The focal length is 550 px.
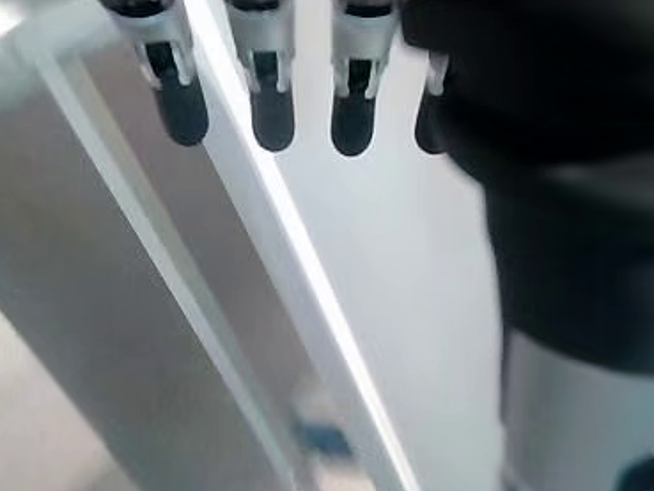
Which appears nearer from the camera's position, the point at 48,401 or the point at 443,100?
the point at 443,100

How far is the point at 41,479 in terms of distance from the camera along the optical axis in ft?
2.000

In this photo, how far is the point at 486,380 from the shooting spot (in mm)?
274

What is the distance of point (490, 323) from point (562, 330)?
0.656 feet

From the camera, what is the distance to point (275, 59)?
0.168 metres

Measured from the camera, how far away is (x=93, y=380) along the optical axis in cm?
67.6

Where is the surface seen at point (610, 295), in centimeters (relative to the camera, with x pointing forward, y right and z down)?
(6.3, 3.2, 0.6)

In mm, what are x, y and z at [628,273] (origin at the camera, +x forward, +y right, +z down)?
(61, 33, 3)

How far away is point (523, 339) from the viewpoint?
0.243 feet

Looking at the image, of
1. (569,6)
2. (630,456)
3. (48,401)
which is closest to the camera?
(569,6)

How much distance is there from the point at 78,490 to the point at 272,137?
0.622 m

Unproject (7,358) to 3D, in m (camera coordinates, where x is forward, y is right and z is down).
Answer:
(0.607, -0.353, 0.126)

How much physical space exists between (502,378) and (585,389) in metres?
0.014

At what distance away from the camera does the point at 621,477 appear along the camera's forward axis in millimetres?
75

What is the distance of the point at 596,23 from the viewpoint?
0.051m

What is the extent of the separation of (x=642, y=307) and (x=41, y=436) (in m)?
0.699

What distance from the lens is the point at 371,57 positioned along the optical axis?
0.158 metres

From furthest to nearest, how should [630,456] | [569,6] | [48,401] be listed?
1. [48,401]
2. [630,456]
3. [569,6]

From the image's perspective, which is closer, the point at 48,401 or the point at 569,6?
the point at 569,6

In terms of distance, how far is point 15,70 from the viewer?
0.506 meters

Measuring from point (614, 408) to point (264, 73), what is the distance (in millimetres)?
136

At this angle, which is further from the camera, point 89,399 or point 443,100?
point 89,399
